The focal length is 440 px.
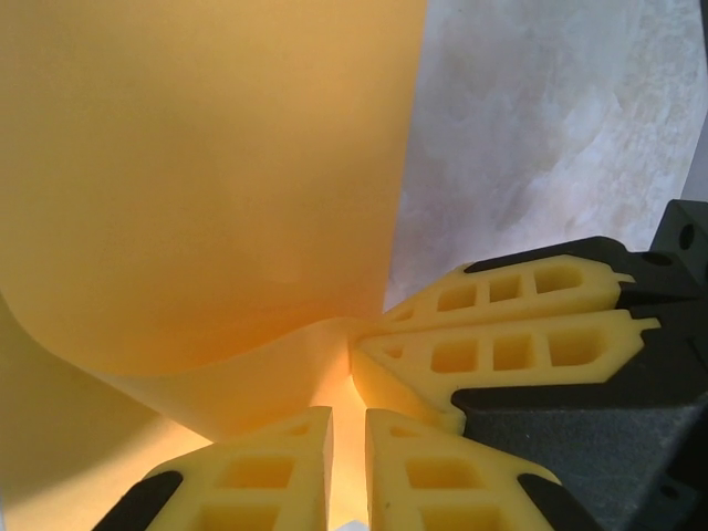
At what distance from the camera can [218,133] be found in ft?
0.282

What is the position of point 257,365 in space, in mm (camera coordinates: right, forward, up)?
(-21, 101, -22)

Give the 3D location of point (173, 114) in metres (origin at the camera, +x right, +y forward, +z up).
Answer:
(-0.032, 0.079, 0.028)

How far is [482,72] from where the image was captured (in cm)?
13.9

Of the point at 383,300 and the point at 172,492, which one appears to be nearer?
the point at 172,492

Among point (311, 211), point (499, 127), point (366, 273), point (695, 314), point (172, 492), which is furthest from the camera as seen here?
point (499, 127)

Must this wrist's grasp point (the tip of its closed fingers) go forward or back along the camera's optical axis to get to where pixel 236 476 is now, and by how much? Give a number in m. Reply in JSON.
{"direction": "back", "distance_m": 0.025}

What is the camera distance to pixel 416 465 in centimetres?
6.9

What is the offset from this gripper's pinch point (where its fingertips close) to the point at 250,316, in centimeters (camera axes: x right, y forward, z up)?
(-2.4, 1.0, 2.3)

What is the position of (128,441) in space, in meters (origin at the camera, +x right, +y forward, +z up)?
(-0.046, 0.091, -0.036)

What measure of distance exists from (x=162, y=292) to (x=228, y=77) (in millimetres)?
44

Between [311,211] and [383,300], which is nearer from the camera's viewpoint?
[311,211]

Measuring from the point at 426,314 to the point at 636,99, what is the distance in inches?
8.72

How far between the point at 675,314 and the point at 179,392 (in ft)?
0.333

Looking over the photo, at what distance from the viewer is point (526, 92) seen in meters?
0.160

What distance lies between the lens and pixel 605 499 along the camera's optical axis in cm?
7.8

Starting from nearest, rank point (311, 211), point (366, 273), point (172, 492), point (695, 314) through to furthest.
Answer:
point (172, 492) < point (695, 314) < point (311, 211) < point (366, 273)

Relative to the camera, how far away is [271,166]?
9.6 centimetres

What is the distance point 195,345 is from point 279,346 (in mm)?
19

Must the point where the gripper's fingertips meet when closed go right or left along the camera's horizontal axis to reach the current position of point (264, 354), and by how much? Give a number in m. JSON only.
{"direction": "left", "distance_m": 0.020}

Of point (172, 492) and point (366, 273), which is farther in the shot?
point (366, 273)

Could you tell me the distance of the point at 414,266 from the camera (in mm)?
142

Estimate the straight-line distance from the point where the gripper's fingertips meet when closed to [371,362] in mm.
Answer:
15

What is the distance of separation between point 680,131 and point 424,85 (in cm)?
31.5

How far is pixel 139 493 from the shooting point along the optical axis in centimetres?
5.8

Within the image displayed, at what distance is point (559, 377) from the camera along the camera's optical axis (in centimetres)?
7.8
